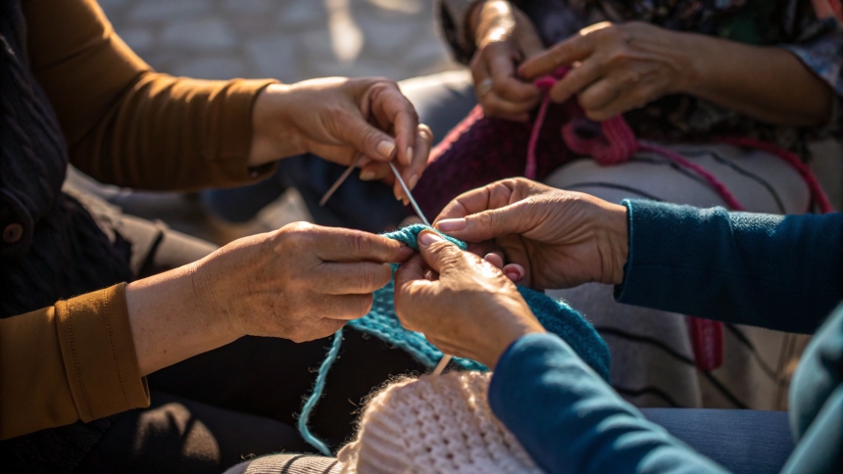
(1) Find the depth of the sleeve cuff at <100, 354>. Tell me briefly.
Solution: Approximately 75.4 cm.
(2) Pixel <451, 303> vs pixel <749, 348>: is the first one farther from the camera?
Solution: No.
(3) Please compare pixel <713, 268> and pixel <438, 186> and say which is nearer to the camera. Answer in a sentence.
Solution: That's pixel <713, 268>.
